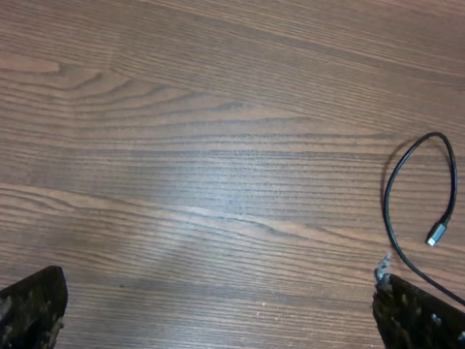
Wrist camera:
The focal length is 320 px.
> In image terms, is the connector @ (439, 229) left of the end effector?
No.
> How far past the fingertips, in the pointing direction, is the connector @ (439, 229)?
22.7 cm.
